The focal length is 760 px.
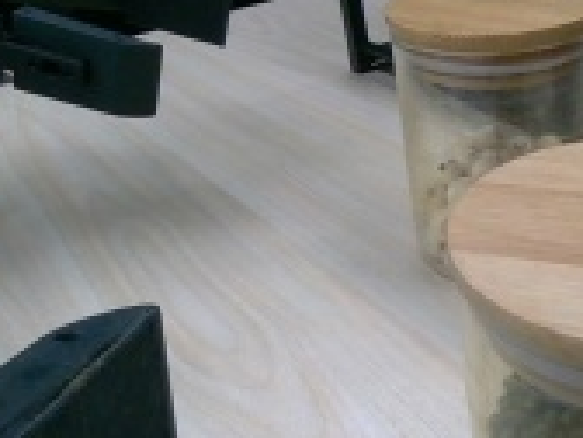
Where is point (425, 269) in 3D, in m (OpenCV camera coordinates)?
(0.052, 0.020, 0.293)

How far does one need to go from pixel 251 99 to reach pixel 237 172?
0.10 metres

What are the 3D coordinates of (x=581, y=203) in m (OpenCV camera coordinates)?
(0.055, -0.003, 0.137)

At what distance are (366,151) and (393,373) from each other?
0.17 m

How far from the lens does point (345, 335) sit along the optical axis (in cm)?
26.7

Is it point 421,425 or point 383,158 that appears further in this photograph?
point 383,158

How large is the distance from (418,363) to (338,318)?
40mm

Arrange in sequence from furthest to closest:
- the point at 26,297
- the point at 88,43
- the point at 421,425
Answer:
the point at 26,297 → the point at 88,43 → the point at 421,425

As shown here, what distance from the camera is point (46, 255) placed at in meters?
0.36

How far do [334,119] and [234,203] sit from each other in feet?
0.32

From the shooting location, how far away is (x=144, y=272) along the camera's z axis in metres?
0.33

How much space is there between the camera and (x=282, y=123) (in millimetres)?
446

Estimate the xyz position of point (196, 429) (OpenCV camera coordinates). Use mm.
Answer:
(-28, 65, 241)

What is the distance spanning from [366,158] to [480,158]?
0.477 ft

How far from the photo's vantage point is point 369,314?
10.83 inches

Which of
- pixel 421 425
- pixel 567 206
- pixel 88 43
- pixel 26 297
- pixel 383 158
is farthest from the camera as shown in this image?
pixel 383 158

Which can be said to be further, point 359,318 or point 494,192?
point 359,318

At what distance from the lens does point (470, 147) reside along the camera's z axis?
0.25 metres

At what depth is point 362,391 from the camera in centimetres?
24.1

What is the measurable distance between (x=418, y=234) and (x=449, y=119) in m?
0.06

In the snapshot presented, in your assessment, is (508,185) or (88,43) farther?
(88,43)

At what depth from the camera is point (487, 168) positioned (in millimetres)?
248

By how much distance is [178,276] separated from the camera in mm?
322
